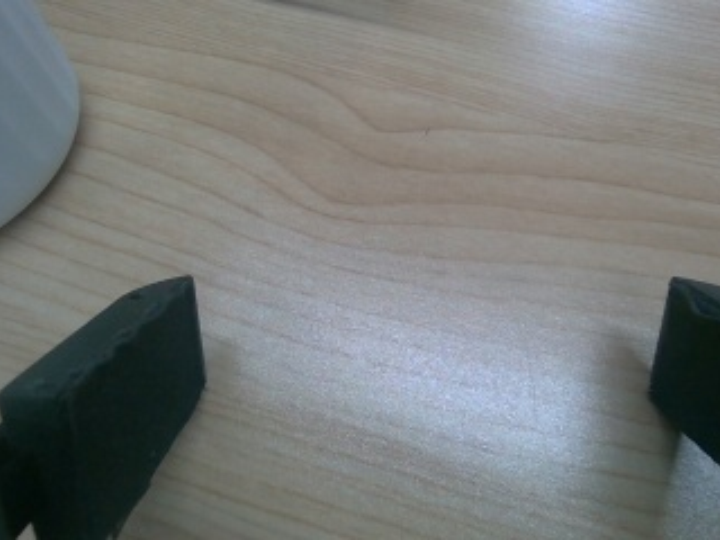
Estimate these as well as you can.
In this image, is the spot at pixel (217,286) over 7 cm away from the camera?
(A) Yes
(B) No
(A)

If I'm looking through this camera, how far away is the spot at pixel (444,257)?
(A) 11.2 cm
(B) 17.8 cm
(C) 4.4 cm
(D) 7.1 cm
(A)

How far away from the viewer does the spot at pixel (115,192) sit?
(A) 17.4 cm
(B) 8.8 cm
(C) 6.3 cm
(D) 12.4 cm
(D)

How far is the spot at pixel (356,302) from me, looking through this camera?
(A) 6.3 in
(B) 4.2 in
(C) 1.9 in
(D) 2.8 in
(B)

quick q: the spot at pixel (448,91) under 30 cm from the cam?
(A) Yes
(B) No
(A)

